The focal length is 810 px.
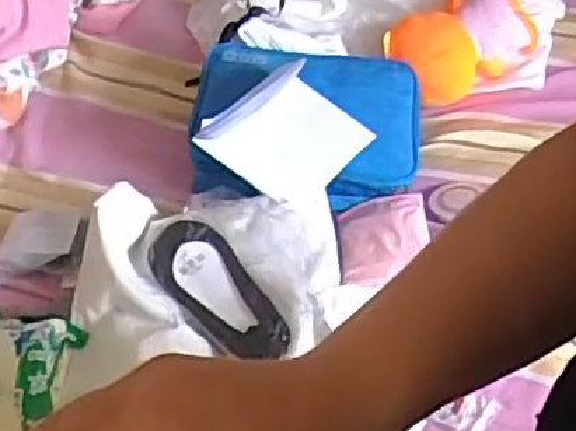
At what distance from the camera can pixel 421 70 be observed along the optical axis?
1.048m

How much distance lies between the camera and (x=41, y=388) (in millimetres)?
826

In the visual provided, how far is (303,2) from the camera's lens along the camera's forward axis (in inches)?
44.19

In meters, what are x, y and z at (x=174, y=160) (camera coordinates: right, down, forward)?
(-0.145, -0.071, 1.040)

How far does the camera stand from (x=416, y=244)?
2.968 ft

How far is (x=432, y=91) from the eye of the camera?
1.062m

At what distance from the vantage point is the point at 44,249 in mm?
940

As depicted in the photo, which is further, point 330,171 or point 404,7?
point 404,7

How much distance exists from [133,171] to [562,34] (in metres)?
0.626

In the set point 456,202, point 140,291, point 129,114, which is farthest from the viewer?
point 129,114

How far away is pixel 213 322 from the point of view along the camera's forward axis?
2.873 ft

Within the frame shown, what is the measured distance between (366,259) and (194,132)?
246 mm

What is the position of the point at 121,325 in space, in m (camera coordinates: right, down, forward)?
(-0.176, 0.116, 0.867)

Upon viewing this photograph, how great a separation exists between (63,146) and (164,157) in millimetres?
138

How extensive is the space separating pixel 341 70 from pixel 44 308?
0.453 meters

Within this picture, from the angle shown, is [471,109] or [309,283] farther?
[471,109]

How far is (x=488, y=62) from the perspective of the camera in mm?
1073

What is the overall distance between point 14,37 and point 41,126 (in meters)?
0.130

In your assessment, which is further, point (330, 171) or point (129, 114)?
point (129, 114)

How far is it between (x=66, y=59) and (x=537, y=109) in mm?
665

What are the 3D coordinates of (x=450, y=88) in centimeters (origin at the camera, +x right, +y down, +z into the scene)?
(21.5, -16.7, 106.6)

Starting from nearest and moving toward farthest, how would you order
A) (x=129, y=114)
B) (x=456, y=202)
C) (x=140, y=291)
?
(x=140, y=291) → (x=456, y=202) → (x=129, y=114)

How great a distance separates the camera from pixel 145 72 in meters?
1.135
